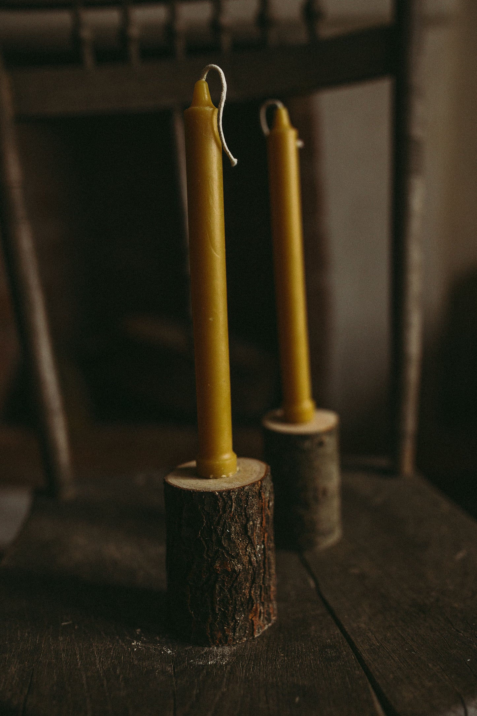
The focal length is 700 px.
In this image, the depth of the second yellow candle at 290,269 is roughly 45 cm.
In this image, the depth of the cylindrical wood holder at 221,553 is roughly 35 cm.
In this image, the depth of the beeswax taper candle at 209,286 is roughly 35 cm.
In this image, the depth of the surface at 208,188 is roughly 34 cm.
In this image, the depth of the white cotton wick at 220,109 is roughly 34 cm.
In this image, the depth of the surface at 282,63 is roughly 55 cm.
